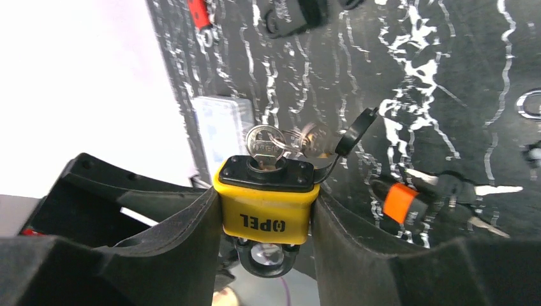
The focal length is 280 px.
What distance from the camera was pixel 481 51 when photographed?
0.222 m

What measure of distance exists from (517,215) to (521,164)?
0.159 ft

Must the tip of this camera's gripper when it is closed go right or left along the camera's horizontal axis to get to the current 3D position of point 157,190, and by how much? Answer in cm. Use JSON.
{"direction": "left", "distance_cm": 8.5}

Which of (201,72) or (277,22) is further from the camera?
(201,72)

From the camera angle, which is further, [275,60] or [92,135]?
[92,135]

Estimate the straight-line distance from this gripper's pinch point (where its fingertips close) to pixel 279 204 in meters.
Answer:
0.025

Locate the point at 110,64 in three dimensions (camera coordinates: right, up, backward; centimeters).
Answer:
(-38.0, 21.7, -64.7)

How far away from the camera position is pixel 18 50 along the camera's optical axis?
544 mm

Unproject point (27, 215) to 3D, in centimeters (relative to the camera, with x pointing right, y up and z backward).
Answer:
(-16.9, -4.1, -19.0)

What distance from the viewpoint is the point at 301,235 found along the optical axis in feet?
0.430

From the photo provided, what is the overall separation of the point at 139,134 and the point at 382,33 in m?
0.633

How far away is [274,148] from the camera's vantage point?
12.8 cm

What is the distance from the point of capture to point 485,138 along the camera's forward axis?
9.48 inches

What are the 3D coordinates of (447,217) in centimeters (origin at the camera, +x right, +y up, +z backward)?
(18.7, -6.5, -29.1)

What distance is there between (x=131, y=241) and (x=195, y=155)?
703mm

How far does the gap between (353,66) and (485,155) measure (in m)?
0.156

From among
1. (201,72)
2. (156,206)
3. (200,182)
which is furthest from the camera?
(200,182)

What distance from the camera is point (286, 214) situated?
0.417 ft

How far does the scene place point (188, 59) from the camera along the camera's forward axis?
592 mm

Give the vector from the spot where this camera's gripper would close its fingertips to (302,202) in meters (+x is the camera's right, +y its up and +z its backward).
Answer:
(0.016, -0.002, 0.027)

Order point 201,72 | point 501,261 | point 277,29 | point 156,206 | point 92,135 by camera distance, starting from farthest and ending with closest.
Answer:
point 92,135 → point 201,72 → point 277,29 → point 156,206 → point 501,261

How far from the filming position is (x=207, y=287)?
0.101m

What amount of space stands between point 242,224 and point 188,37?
1.729 feet

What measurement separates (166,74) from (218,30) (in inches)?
11.50

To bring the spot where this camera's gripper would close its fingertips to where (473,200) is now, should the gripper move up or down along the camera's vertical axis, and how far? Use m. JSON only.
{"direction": "down", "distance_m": 0.024}

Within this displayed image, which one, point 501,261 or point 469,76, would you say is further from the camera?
point 469,76

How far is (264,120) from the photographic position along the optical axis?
46.9cm
